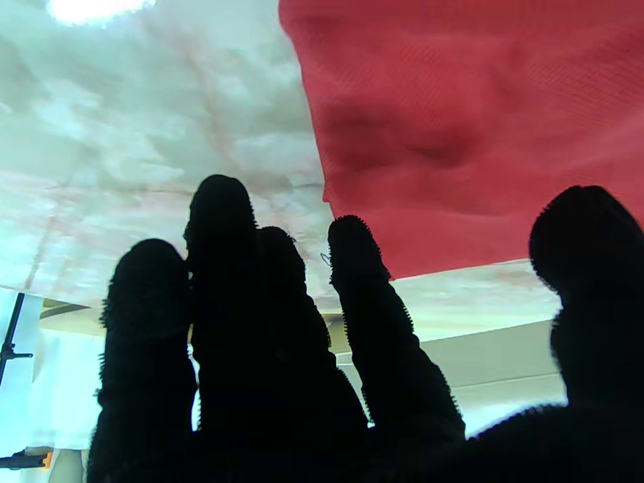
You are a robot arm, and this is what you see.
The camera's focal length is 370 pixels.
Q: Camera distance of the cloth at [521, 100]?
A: The cloth at [521, 100] sits about 0.133 meters away.
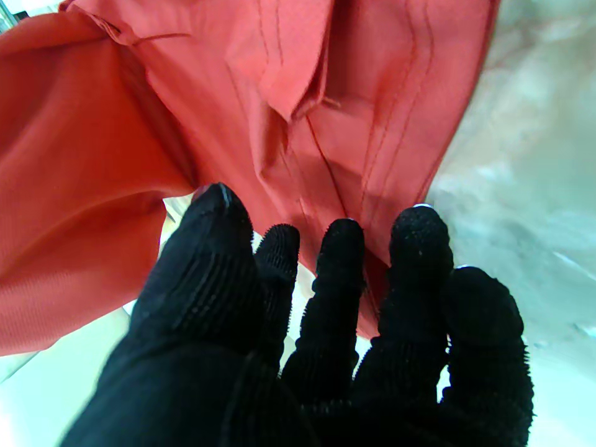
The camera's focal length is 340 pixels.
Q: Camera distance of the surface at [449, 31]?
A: The surface at [449, 31] sits about 0.090 meters away.
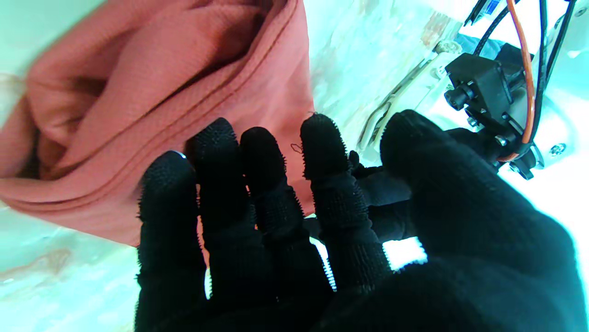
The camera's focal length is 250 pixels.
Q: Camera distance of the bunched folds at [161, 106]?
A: The bunched folds at [161, 106] sits about 0.094 meters away.
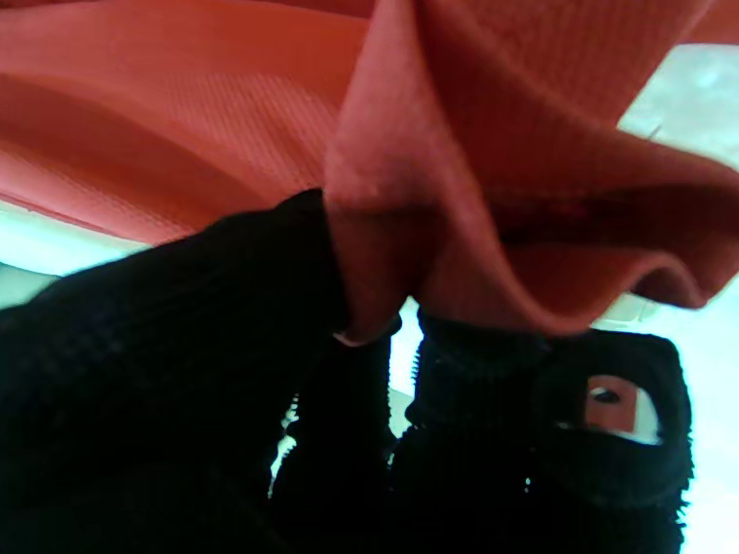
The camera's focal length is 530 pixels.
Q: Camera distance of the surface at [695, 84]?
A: The surface at [695, 84] sits about 0.213 meters away.
